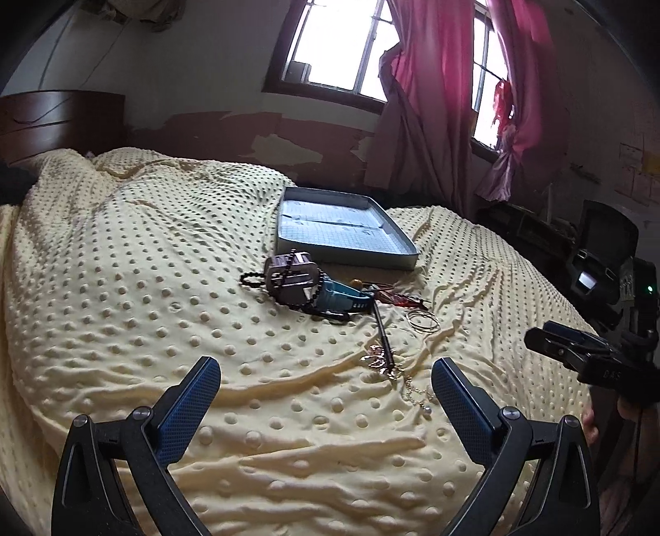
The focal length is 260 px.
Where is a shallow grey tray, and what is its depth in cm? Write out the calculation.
Position in the image: (340, 227)
Endpoints: (277, 220), (407, 236)
Size in the image = √((407 - 277)² + (236 - 220)²) = 131 px
Physical size ≈ 27.5 cm
Distance = focal length · physical size / size in the image = 260 · 27.5 / 131 = 54.6 cm
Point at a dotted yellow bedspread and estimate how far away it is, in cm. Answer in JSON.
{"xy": [129, 250], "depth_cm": 23.3}
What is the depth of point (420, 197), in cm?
130.9
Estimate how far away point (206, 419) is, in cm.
13.7
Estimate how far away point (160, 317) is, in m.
0.19
